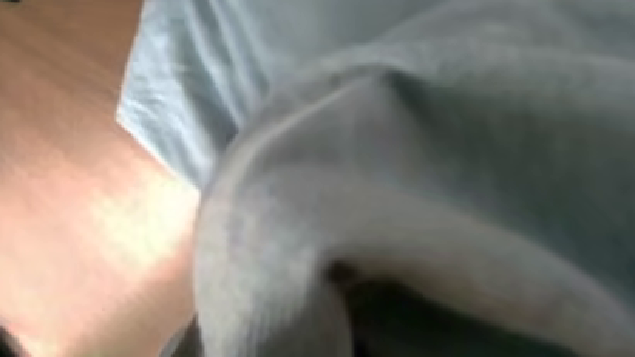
Tell me which of pixel (34, 333) and the cloth @ (522, 119) sits nearer to the lens.
the cloth @ (522, 119)
the camera and pixel (0, 342) less than 800 millimeters apart? (Y/N)
Y
Which is closer to the camera if you compare pixel (82, 70) and pixel (564, 119)?
pixel (564, 119)
